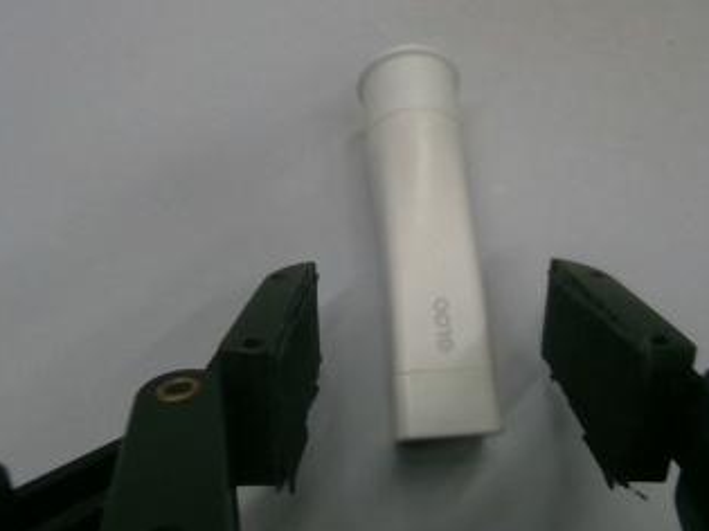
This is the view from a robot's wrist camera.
Q1. Grasp planning: width of the glue stick at column 428, row 241?
A1. 2 centimetres

